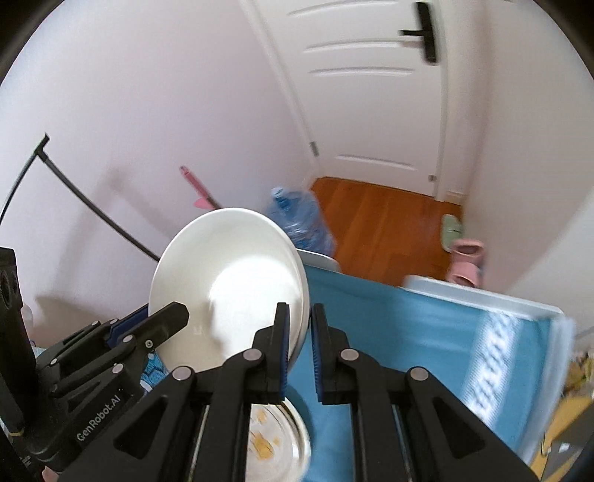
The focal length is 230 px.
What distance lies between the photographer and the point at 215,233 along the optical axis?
144mm

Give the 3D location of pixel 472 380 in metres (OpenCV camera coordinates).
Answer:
(0.229, 0.165, 0.195)

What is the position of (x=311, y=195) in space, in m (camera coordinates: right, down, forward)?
(0.070, -0.267, 1.030)

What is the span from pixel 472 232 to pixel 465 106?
573 millimetres

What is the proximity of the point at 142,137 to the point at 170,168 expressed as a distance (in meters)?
0.16

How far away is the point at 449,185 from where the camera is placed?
1067 mm

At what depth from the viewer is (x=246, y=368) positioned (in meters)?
0.07

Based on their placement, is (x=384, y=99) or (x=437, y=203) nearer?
(x=384, y=99)

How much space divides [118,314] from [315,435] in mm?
743

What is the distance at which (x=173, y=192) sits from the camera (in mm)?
704

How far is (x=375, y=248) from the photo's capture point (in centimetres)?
115.3

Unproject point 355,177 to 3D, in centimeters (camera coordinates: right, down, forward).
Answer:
(38.8, -50.7, 141.4)

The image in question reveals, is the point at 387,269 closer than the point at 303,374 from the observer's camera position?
No

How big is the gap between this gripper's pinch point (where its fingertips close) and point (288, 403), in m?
0.18

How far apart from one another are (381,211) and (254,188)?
738mm

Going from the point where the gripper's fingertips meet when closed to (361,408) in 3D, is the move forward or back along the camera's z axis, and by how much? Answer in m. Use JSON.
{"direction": "back", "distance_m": 0.080}

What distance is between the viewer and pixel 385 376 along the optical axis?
0.06 metres

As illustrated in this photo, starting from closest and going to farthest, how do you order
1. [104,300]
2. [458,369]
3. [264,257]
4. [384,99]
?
1. [264,257]
2. [458,369]
3. [104,300]
4. [384,99]

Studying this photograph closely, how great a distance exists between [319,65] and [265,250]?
3.675 ft

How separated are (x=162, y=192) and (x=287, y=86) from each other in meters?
0.85

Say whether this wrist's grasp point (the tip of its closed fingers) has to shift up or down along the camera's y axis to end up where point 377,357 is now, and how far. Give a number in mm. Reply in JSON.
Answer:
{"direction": "down", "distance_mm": 97}

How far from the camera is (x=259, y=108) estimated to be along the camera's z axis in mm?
906

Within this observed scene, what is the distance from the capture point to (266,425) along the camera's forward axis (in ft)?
0.77

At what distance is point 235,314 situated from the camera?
0.492 ft

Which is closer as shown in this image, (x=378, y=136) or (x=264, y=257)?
(x=264, y=257)

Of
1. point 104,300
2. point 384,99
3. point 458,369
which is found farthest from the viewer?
point 384,99

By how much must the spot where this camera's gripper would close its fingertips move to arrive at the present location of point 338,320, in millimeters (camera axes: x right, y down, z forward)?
(57, 55, 172)
